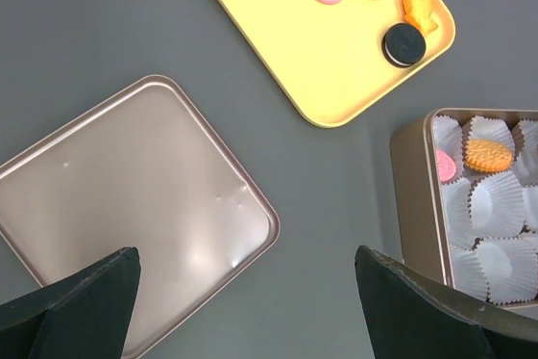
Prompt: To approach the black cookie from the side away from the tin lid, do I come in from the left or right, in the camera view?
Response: right

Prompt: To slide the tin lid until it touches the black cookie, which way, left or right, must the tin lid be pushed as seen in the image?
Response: right

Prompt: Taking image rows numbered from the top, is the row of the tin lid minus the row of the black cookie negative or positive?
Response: positive

